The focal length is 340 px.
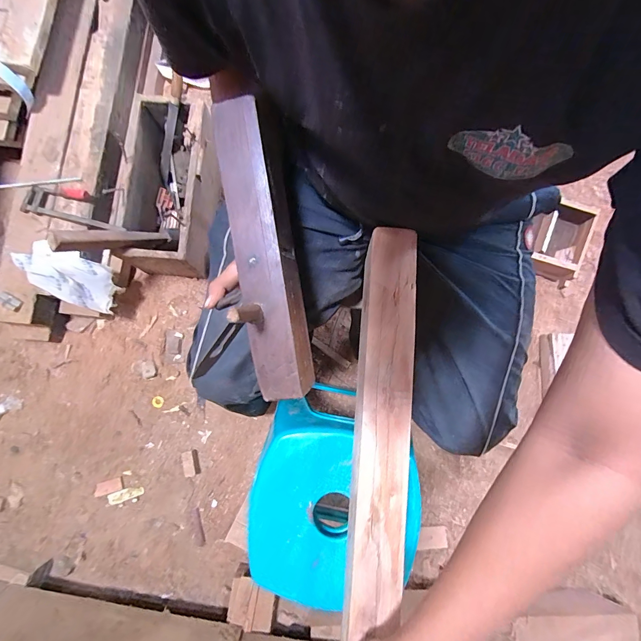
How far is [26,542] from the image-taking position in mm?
923

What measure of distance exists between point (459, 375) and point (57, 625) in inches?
41.09

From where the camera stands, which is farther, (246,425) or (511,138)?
(246,425)

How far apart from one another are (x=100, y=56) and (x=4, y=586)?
4.723ft

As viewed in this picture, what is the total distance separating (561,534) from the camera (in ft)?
0.838

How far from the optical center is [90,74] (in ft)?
3.278

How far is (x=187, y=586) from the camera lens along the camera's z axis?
0.909 metres

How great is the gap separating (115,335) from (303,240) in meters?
0.822

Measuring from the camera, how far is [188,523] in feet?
3.058

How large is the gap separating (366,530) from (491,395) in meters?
0.272

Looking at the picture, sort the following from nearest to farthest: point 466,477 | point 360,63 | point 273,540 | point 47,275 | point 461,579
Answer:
point 360,63 < point 461,579 < point 273,540 < point 47,275 < point 466,477

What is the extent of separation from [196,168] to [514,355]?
0.846 meters

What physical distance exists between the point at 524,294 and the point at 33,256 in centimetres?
108.2

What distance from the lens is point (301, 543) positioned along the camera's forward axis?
49.2 cm

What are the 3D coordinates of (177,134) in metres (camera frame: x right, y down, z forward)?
(-0.401, -0.522, 0.956)

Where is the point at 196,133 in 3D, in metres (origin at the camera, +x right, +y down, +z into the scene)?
(-0.327, -0.494, 0.900)

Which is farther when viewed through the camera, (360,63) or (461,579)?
(461,579)

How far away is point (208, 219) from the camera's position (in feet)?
3.290

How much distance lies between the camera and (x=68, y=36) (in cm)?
97.5

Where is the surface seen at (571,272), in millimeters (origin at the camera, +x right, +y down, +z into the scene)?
(733, -142, 995)

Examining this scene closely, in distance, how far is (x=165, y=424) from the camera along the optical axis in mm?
978

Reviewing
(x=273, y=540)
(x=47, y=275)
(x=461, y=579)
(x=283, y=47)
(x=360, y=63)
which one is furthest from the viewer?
(x=47, y=275)

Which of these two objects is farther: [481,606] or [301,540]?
[301,540]
